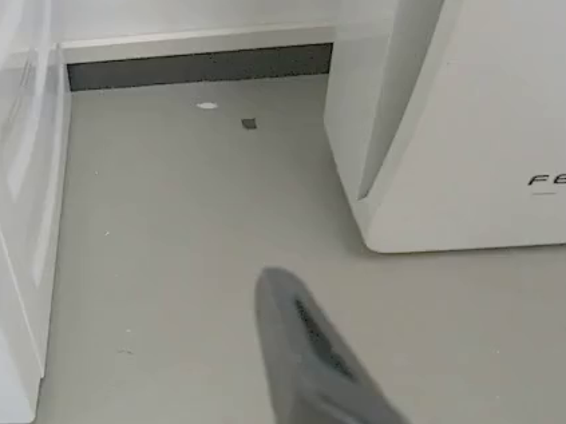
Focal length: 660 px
Measured point to point, the surface at (x=246, y=28) and the surface at (x=293, y=220) are 11.1 inches apart.
Measured point to point, the surface at (x=323, y=32) and the surface at (x=475, y=416) are 19.8 inches apart.
Measured point to point, the surface at (x=371, y=224) and the surface at (x=158, y=423) are 10.4 inches apart.
The range from the camera to the surface at (x=293, y=220) is 28.1 inches.
Between the surface at (x=371, y=224) and the surface at (x=246, y=28), the nearer to the camera turns out to be the surface at (x=371, y=224).
